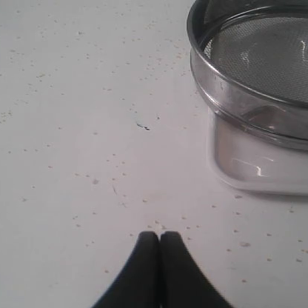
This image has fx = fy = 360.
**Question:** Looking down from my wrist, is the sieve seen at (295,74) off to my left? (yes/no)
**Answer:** No.

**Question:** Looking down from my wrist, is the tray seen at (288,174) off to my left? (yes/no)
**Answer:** No.

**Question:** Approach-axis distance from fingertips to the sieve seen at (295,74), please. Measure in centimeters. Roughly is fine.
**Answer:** 23

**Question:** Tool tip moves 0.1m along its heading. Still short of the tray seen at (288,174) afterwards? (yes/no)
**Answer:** Yes.

